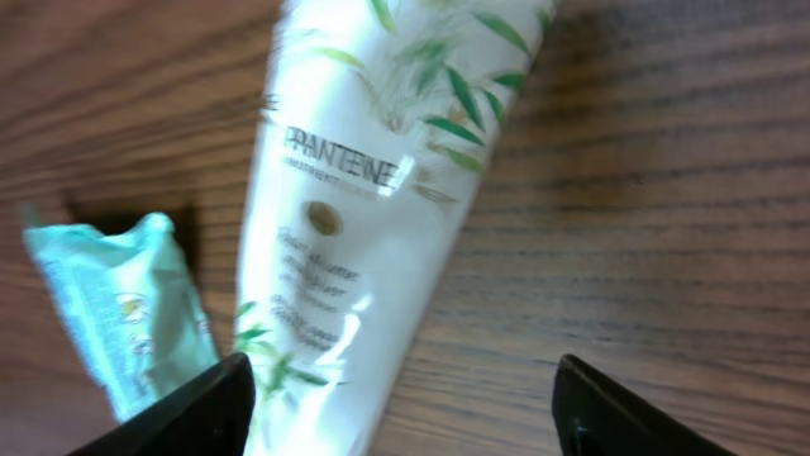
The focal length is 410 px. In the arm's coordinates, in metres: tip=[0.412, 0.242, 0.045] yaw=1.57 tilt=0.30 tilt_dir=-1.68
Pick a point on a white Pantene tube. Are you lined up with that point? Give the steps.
White Pantene tube: at (398, 71)
Spot straight below the gripper: (445, 275)
Gap right in the picture: about -0.010 m
Gap up in the picture: about 0.065 m
Picture right, in the arm's axes = (cos(yaw), sin(yaw)) = (cos(1.57), sin(1.57)) = (0.001, 1.000)
Picture up, in the arm's axes = (-sin(yaw), cos(yaw)) = (-1.000, 0.001)
Move = gap right * picture right + gap up * picture up = -0.010 * (0.001, 1.000) + 0.065 * (-1.000, 0.001) = (-0.065, -0.010) m
Goal = tip + move = (0.412, 0.242) + (-0.065, -0.010) = (0.347, 0.232) m
Length of the move = sqrt((-0.065)^2 + (-0.010)^2) = 0.066 m
Lined up (within 0.02 m)? 0.066 >= 0.02, so no
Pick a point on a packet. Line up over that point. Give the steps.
Packet: at (122, 289)
Spot straight below the gripper: (445, 275)
Gap right in the picture: about -0.119 m
Gap up in the picture: about -0.014 m
Picture right, in the arm's axes = (cos(yaw), sin(yaw)) = (cos(1.57), sin(1.57)) = (0.001, 1.000)
Picture up, in the arm's axes = (-sin(yaw), cos(yaw)) = (-1.000, 0.001)
Move = gap right * picture right + gap up * picture up = -0.119 * (0.001, 1.000) + (-0.014) * (-1.000, 0.001) = (0.014, -0.119) m
Goal = tip + move = (0.412, 0.242) + (0.014, -0.119) = (0.426, 0.123) m
Length of the move = sqrt(0.014^2 + (-0.119)^2) = 0.120 m
Lined up to begin with (within 0.02 m)? 0.120 >= 0.02, so no
